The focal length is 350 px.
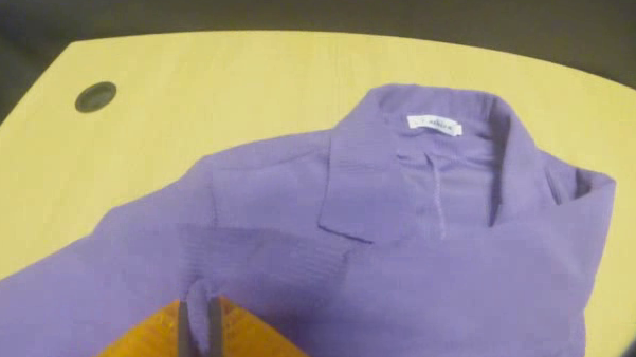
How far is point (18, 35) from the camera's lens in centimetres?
44.2

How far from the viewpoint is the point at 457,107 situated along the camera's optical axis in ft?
0.938

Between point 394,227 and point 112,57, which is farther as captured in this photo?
point 112,57

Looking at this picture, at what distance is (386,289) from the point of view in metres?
0.206

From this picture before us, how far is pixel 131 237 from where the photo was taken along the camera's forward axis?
0.211m

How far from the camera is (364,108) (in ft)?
0.876

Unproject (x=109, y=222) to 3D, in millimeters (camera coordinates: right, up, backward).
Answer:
(-148, -37, -218)

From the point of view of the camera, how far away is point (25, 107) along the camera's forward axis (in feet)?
1.110

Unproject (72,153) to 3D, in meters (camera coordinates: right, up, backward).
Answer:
(-0.240, 0.030, -0.284)

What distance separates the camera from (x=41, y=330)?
0.155 meters

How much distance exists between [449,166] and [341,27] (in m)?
0.251

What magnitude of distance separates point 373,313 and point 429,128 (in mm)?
171

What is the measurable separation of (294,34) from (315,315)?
365mm

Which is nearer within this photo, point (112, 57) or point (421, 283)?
point (421, 283)

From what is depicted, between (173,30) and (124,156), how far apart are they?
0.917 ft

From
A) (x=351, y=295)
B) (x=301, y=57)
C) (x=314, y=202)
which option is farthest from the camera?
(x=301, y=57)

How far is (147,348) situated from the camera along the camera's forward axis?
0.092m

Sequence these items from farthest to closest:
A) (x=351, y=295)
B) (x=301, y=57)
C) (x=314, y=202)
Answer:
(x=301, y=57) > (x=314, y=202) > (x=351, y=295)

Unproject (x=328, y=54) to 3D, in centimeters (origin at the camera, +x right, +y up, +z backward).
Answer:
(2.1, 15.7, -37.8)

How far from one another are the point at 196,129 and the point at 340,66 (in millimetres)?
173

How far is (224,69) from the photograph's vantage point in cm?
36.4

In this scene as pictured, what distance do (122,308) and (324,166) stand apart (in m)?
0.179
